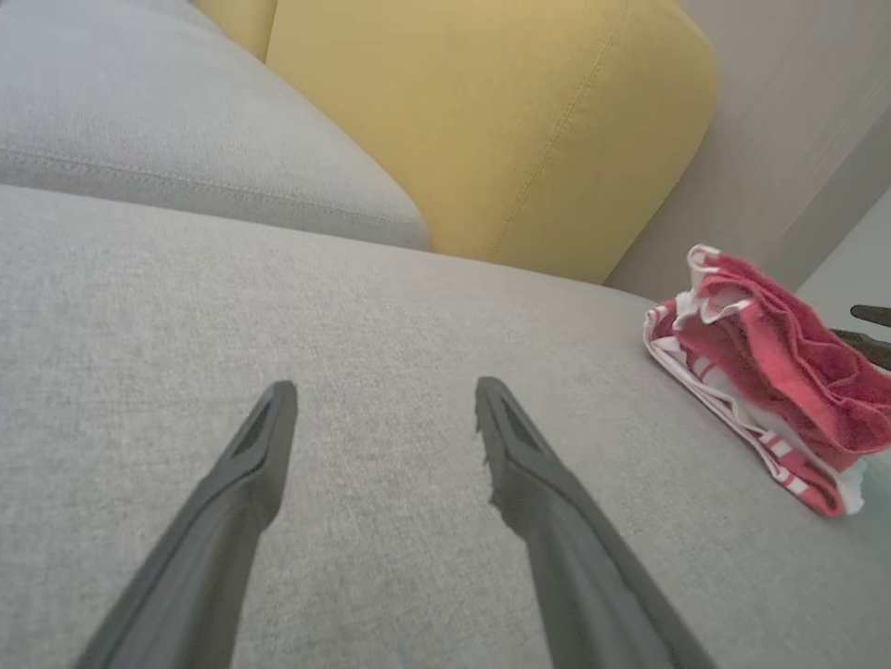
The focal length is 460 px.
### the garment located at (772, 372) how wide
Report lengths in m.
It's about 0.083 m across.

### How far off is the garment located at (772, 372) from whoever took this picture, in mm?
The camera is 257 mm from the garment located at (772, 372).

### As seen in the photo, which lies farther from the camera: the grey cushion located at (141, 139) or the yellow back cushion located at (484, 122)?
The yellow back cushion sits farther back.

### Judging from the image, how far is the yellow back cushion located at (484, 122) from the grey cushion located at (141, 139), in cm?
About 41.1 cm.

